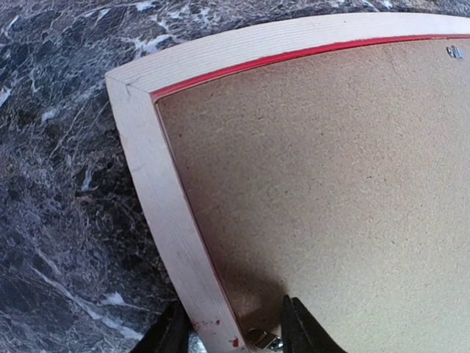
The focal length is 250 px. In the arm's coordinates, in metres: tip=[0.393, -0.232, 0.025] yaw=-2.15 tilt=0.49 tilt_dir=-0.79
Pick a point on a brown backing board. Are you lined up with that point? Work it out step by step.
Brown backing board: at (322, 165)
Going straight down, the gripper lands at: (234, 311)
Offset right in the picture ≈ 0.037 m
Offset up in the picture ≈ 0.059 m
Picture right, in the arm's axes = (cos(yaw), sin(yaw)) = (cos(-2.15), sin(-2.15)) = (-0.547, -0.837)
Picture up, in the arm's axes = (-sin(yaw), cos(yaw)) = (0.837, -0.547)
Move = offset right × picture right + offset up × picture up = 0.037 × (-0.547, -0.837) + 0.059 × (0.837, -0.547) = (0.029, -0.063) m
New position = tip + move = (0.393, -0.232) + (0.029, -0.063) = (0.422, -0.295) m
Length of the move = √(0.029² + (-0.063)²) = 0.069 m
Lined up (within 0.02 m)? 0.069 ≥ 0.02, so no
